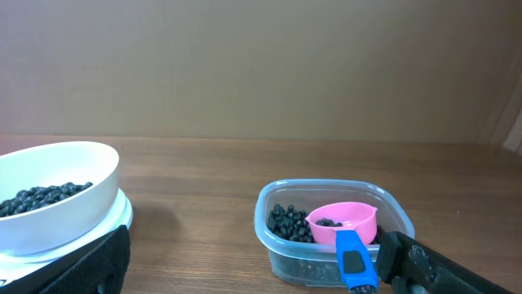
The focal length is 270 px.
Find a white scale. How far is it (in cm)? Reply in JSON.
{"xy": [17, 265], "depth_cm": 27.0}
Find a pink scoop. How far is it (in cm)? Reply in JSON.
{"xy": [352, 213], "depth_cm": 32.2}
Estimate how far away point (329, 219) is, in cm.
32.2
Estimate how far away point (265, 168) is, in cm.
51.1
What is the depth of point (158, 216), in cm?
38.3
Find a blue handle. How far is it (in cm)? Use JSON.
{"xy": [354, 258], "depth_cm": 20.5}
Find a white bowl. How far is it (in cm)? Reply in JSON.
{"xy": [78, 162], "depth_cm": 37.4}
